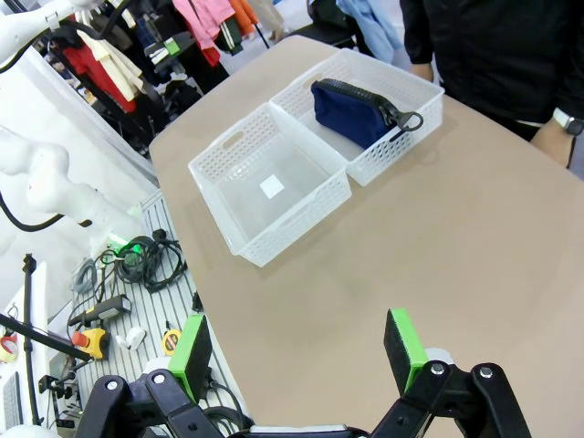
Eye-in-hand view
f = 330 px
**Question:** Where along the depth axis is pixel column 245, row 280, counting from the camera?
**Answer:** approx. 53.7 centimetres

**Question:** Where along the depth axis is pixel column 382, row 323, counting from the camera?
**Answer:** approx. 40.7 centimetres

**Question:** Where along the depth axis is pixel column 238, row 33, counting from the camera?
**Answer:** approx. 168.9 centimetres

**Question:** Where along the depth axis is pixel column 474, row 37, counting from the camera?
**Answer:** approx. 46.9 centimetres

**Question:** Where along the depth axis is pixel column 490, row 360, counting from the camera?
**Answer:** approx. 32.1 centimetres

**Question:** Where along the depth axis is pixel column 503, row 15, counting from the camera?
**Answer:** approx. 38.8 centimetres

